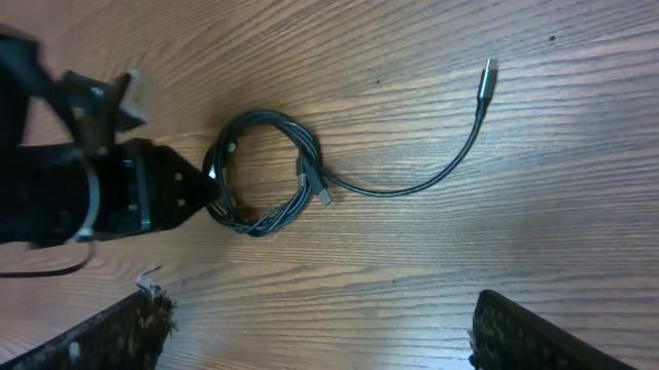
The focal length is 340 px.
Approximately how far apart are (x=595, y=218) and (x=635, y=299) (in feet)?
0.20

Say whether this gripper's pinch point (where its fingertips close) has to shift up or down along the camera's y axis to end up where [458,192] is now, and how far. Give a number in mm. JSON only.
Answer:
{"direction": "up", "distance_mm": 27}

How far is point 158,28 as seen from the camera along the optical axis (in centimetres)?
43.4

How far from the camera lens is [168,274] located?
1.474 ft

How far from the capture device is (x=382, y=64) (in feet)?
0.99

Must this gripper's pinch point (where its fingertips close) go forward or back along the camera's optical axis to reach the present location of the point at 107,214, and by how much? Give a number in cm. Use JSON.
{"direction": "forward", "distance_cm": 13.5}

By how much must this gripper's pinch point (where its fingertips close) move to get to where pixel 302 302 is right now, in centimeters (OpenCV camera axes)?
(-2.6, 9.2, 25.8)

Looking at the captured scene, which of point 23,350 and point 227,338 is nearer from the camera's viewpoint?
point 227,338

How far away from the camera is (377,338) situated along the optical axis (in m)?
0.32

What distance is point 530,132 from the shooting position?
251mm

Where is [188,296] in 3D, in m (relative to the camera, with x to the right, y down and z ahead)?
(-0.179, 0.148, 0.432)

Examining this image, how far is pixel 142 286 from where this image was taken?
472 millimetres

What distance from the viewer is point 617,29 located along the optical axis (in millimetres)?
225

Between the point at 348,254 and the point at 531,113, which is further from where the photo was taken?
the point at 348,254

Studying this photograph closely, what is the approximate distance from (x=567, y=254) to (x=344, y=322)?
20.2 centimetres

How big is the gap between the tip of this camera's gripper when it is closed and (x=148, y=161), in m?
0.20

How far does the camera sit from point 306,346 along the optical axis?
13.93 inches

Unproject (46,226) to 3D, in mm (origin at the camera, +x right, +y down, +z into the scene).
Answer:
(-170, 27, 201)

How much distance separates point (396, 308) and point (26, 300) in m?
0.74

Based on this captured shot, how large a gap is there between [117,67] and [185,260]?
0.972ft

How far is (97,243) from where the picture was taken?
20.64 inches

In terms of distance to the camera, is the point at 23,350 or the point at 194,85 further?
the point at 23,350

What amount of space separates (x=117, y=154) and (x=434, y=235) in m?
0.26

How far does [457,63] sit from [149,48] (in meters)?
0.39

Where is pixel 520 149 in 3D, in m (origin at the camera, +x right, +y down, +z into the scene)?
(0.149, -0.026, 0.255)

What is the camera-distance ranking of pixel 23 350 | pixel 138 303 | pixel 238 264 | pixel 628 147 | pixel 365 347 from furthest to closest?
pixel 23 350 → pixel 238 264 → pixel 365 347 → pixel 628 147 → pixel 138 303

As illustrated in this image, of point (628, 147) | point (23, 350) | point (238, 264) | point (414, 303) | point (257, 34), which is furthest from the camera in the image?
point (23, 350)
